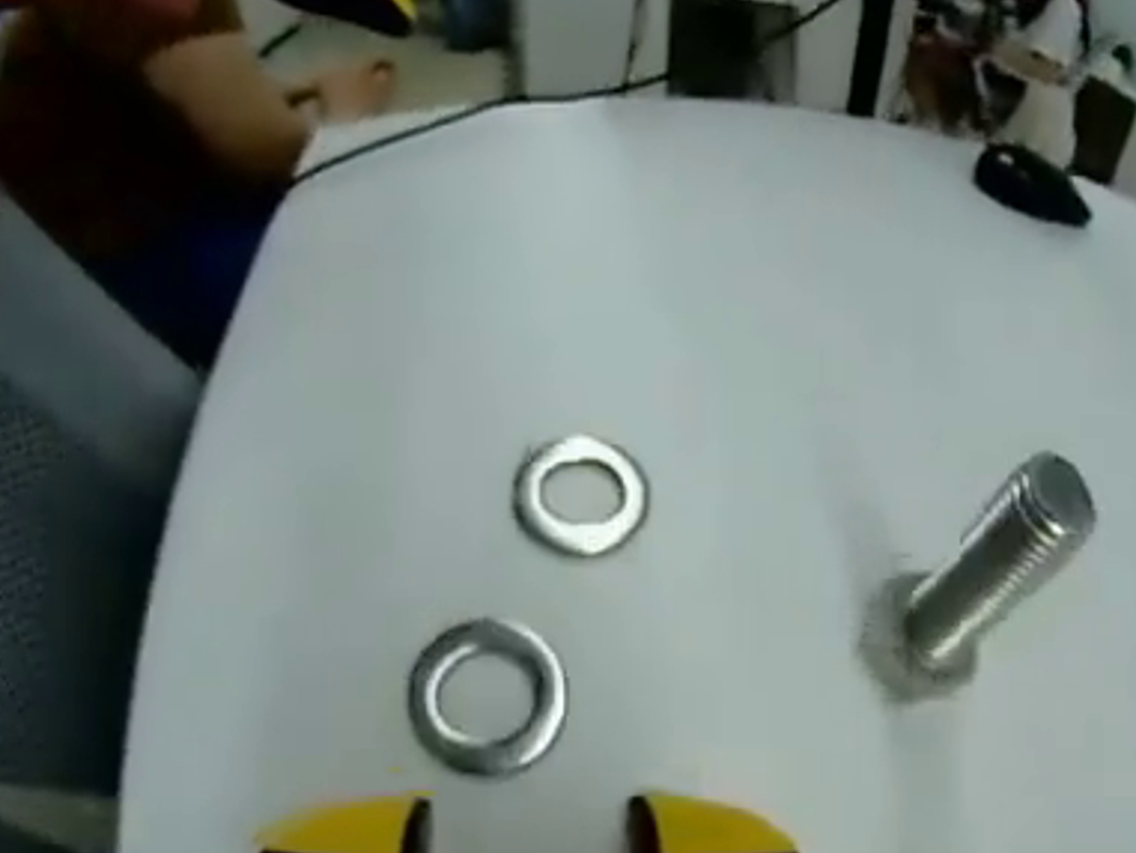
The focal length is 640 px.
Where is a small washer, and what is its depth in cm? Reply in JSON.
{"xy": [505, 756], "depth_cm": 13.0}
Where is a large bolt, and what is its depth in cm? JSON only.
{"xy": [922, 627], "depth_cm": 11.8}
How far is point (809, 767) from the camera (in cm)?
12.3
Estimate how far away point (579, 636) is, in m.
0.146
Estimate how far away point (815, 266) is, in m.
0.223
